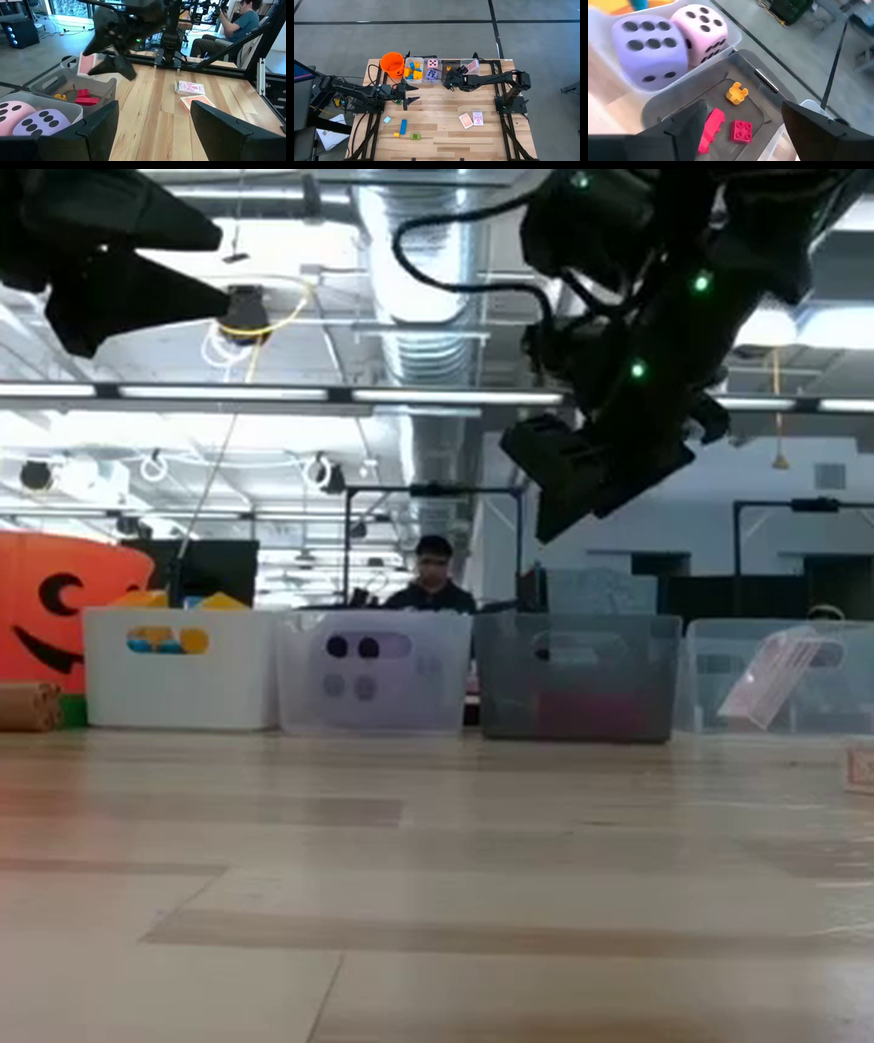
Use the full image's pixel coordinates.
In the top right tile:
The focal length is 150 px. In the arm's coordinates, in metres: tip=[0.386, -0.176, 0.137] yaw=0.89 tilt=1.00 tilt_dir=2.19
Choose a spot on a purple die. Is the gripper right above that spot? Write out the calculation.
Purple die: pixel (648, 49)
Going straight down, the gripper lands at: (706, 138)
Offset right in the image ≈ -0.092 m
Offset up in the image ≈ 0.081 m
Image right, in the arm's axes = (cos(yaw), sin(yaw)) = (cos(0.89), sin(0.89)) = (0.629, 0.777)
Image up, in the arm's axes = (-sin(yaw), cos(yaw)) = (-0.777, 0.629)
Move = offset right × image right + offset up × image up = -0.092 × (0.629, 0.777) + 0.081 × (-0.777, 0.629) = (-0.121, -0.021) m
New position = tip + move = (0.386, -0.176) + (-0.121, -0.021) = (0.265, -0.197) m
Length of the move = √((-0.121)² + (-0.021)²) = 0.123 m
Lined up (within 0.02 m)? 0.123 ≥ 0.02, so no
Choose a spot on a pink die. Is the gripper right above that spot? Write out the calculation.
Pink die: pixel (699, 31)
Going straight down, the gripper lands at: (706, 138)
Offset right in the image ≈ -0.038 m
Offset up in the image ≈ 0.143 m
Image right, in the arm's axes = (cos(yaw), sin(yaw)) = (cos(0.89), sin(0.89)) = (0.629, 0.777)
Image up, in the arm's axes = (-sin(yaw), cos(yaw)) = (-0.777, 0.629)
Move = offset right × image right + offset up × image up = -0.038 × (0.629, 0.777) + 0.143 × (-0.777, 0.629) = (-0.135, 0.060) m
New position = tip + move = (0.386, -0.176) + (-0.135, 0.060) = (0.251, -0.116) m
Length of the move = √((-0.135)² + 0.060²) = 0.148 m
Lined up (within 0.02 m)? 0.148 ≥ 0.02, so no
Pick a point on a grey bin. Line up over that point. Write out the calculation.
Grey bin: pixel (764, 82)
Going straight down, the gripper lands at: (706, 138)
Offset right in the image ≈ 0.094 m
Offset up in the image ≈ 0.102 m
Image right, in the arm's axes = (cos(yaw), sin(yaw)) = (cos(0.89), sin(0.89)) = (0.629, 0.777)
Image up, in the arm's axes = (-sin(yaw), cos(yaw)) = (-0.777, 0.629)
Move = offset right × image right + offset up × image up = 0.094 × (0.629, 0.777) + 0.102 × (-0.777, 0.629) = (-0.020, 0.137) m
New position = tip + move = (0.386, -0.176) + (-0.020, 0.137) = (0.366, -0.039) m
Length of the move = √((-0.020)² + 0.137²) = 0.138 m
Lined up already (within 0.02 m)? 0.138 ≥ 0.02, so no
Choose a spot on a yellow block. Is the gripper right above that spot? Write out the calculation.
Yellow block: pixel (737, 93)
Going straight down, the gripper lands at: (706, 138)
Offset right in the image ≈ 0.054 m
Offset up in the image ≈ 0.086 m
Image right, in the arm's axes = (cos(yaw), sin(yaw)) = (cos(0.89), sin(0.89)) = (0.629, 0.777)
Image up, in the arm's axes = (-sin(yaw), cos(yaw)) = (-0.777, 0.629)
Move = offset right × image right + offset up × image up = 0.054 × (0.629, 0.777) + 0.086 × (-0.777, 0.629) = (-0.033, 0.096) m
New position = tip + move = (0.386, -0.176) + (-0.033, 0.096) = (0.353, -0.080) m
Length of the move = √((-0.033)² + 0.096²) = 0.102 m
Lined up (within 0.02 m)? 0.102 ≥ 0.02, so no
